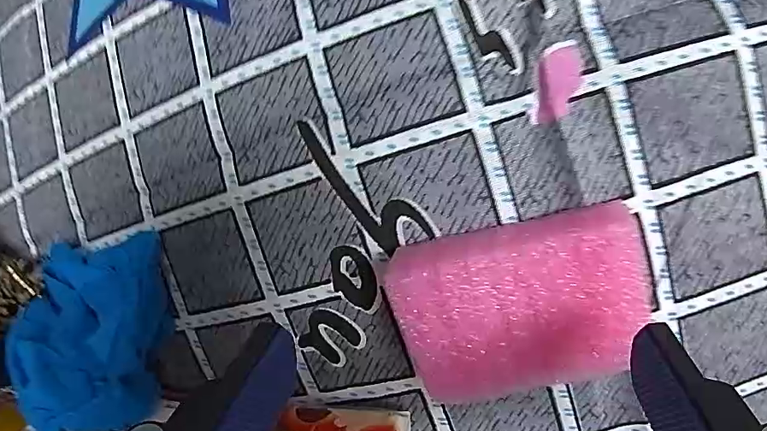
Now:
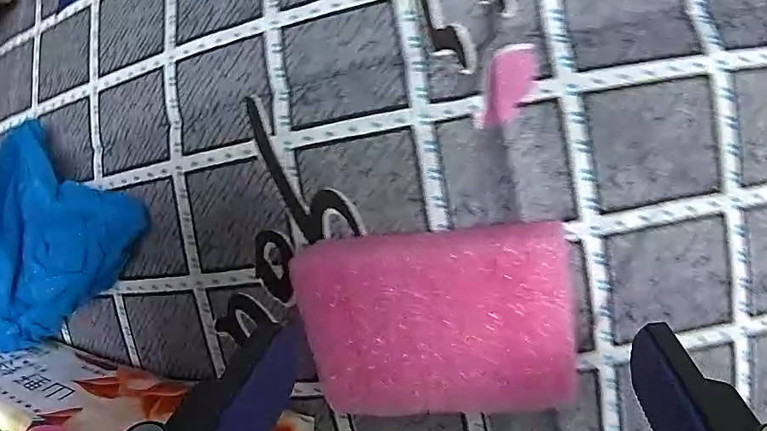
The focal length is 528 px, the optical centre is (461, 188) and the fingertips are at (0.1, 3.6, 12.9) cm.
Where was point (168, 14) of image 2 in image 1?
[197, 47]
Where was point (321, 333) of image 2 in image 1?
[413, 334]
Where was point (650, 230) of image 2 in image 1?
[696, 196]
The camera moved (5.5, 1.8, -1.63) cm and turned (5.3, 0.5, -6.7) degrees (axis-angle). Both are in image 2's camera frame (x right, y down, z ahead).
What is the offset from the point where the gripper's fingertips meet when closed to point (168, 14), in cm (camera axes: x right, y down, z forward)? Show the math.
In image 1: (197, 47)
Lens distortion: too large to triangulate
Estimated depth ≈ 18.4 cm
Right of the camera ≈ -12.0 cm
Down from the camera ≈ -7.1 cm
Offset = (right, down, depth) − fingertips = (-12.0, -7.1, 18.4) − (0.1, 3.6, 12.9) = (-12.1, -10.7, 5.5) cm
If I closed now, would that point be between the fingertips? no
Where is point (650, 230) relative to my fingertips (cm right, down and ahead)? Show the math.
In image 1: (696, 196)
Lens distortion: too large to triangulate
Estimated depth ≈ 16.2 cm
Right of the camera ≈ 6.1 cm
Down from the camera ≈ 1.4 cm
Offset = (right, down, depth) − fingertips = (6.1, 1.4, 16.2) − (0.1, 3.6, 12.9) = (6.0, -2.2, 3.3) cm
If I closed now, would that point be between the fingertips? no
